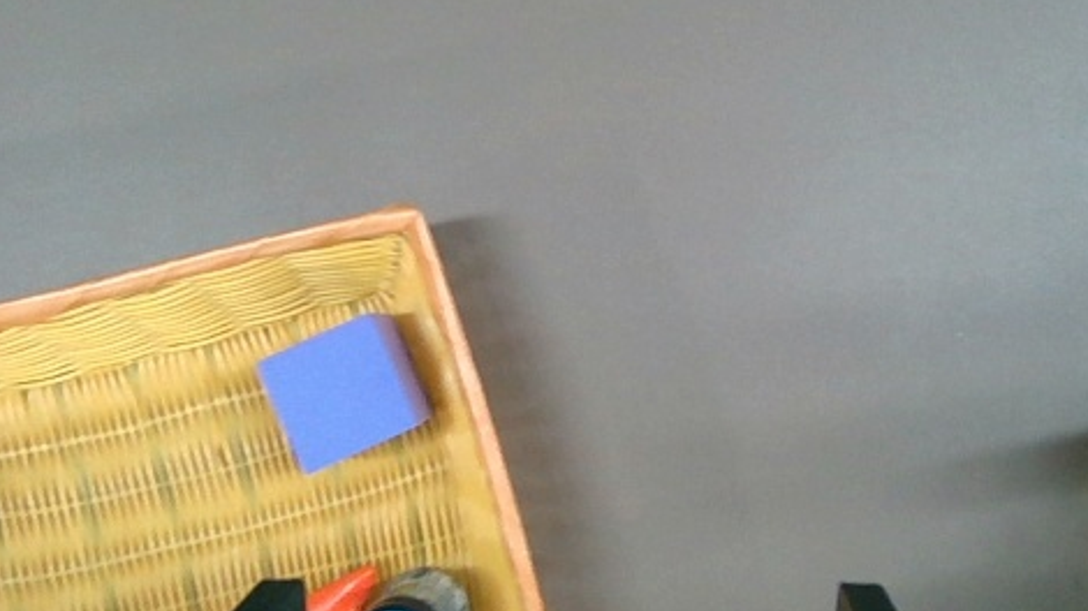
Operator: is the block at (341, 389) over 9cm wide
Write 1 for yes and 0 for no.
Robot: 0
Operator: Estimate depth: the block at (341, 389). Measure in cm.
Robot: Estimated at 43.4cm.
